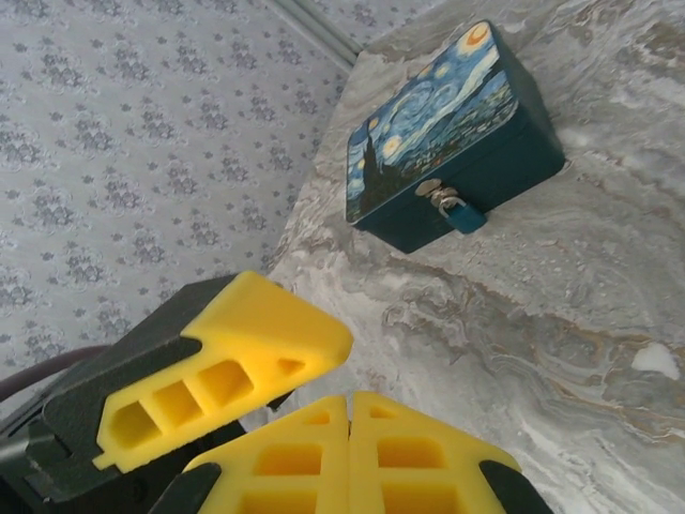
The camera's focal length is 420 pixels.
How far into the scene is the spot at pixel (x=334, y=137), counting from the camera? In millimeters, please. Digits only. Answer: 659
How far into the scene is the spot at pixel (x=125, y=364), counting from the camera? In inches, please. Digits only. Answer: 3.7
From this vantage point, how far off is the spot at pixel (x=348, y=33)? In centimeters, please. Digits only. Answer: 69.6
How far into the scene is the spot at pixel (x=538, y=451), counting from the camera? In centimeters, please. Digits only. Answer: 25.1
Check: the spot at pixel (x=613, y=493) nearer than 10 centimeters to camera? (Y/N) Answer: N.
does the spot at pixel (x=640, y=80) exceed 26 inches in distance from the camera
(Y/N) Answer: N.
